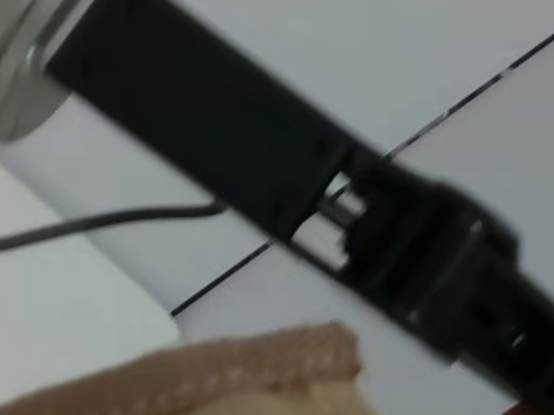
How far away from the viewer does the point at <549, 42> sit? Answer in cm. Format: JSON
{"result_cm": 65.2}
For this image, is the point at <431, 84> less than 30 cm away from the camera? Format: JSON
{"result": false}
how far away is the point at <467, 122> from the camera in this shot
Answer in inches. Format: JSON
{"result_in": 26.4}
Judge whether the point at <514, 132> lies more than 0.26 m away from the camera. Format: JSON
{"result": true}
